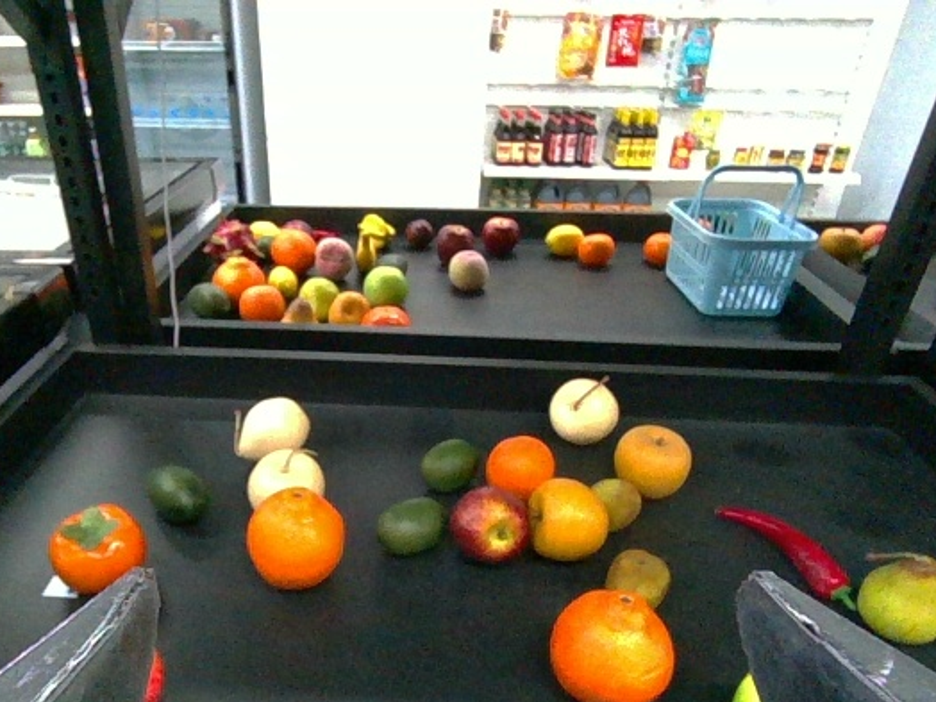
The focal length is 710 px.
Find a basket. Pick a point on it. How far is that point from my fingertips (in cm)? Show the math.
Where the fingertips would meet: at (439, 596), depth ≈ 10.0 cm
Basket: at (738, 250), depth ≈ 145.2 cm
Ahead = object depth − fingertip depth = 145.2 − 10.0 = 135.2 cm
Right of the fingertips ≈ 72.1 cm
Down from the fingertips ≈ -40.5 cm
Total distance = √(ahead² + right² + down²) = √(135.2² + 72.1² + (-40.5)²) = 158.5 cm
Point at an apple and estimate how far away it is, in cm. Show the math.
Location: (488, 522)
Edges: (449, 525), (529, 525)
Span in the image = 529 − 449 = 80 px
Real span ≈ 8.4 cm
Depth = focal length × real span / span in the image = 710 × 8.4 / 80 = 74.5 cm
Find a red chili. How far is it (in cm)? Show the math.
Location: (822, 572)
Edges: (739, 507), (851, 596)
Span in the image = √((851 − 739)² + (596 − 507)²) = 143 px
Real span ≈ 15.0 cm
Depth = focal length × real span / span in the image = 710 × 15.0 / 143 = 74.5 cm
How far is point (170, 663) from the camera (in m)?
0.647
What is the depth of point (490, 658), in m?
0.651
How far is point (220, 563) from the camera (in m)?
0.761
